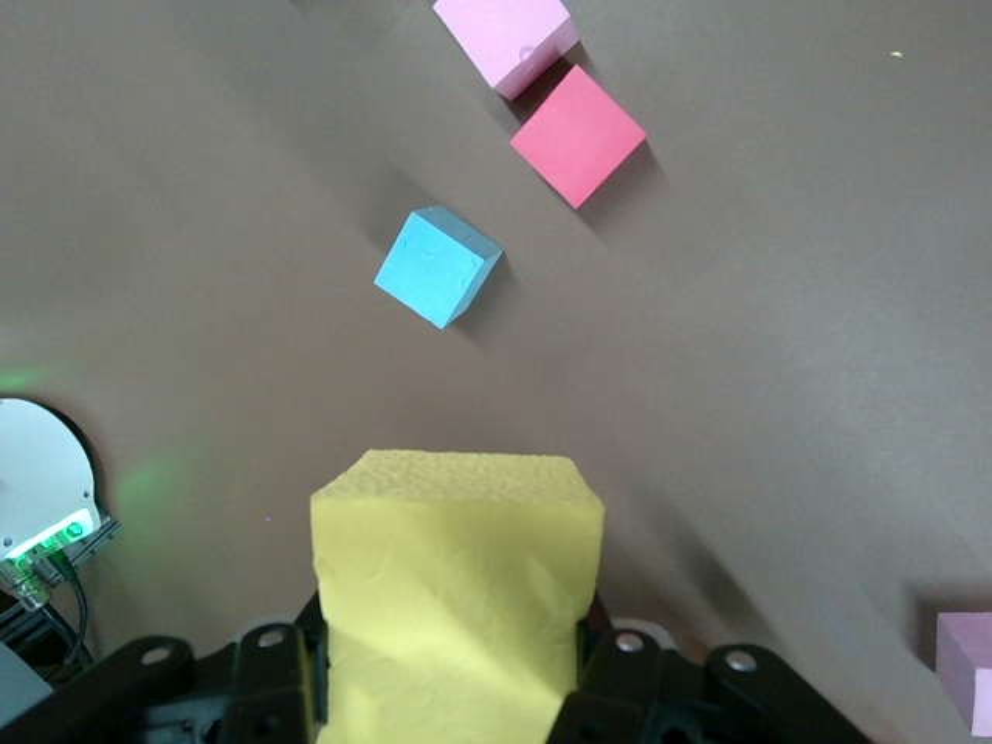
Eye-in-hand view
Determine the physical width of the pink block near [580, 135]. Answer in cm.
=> 5.8 cm
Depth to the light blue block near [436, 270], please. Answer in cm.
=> 41.1 cm
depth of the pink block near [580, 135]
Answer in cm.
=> 36.6 cm
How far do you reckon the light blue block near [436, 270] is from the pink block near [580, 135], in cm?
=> 12.7 cm
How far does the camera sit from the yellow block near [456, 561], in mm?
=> 124 mm
